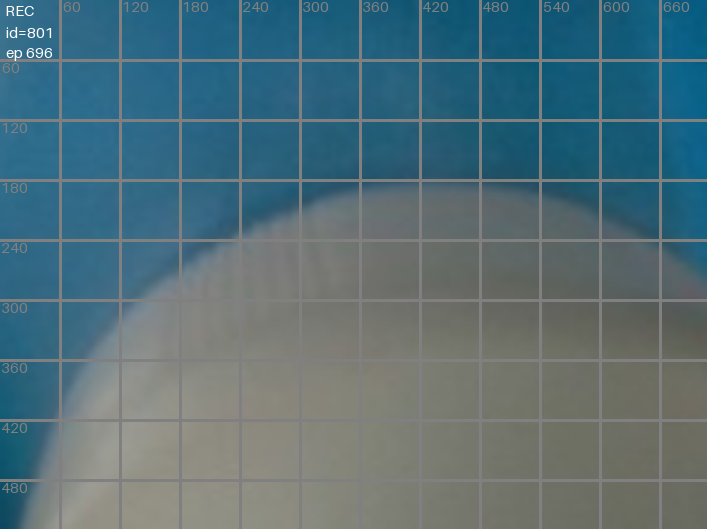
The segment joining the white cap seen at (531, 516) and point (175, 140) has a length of 0.038 m.
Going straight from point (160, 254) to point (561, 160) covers 0.030 m.
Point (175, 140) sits 0.080 m from the camera.
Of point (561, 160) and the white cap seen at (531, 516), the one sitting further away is point (561, 160).
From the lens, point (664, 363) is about 0.064 m away.
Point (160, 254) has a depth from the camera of 0.079 m.
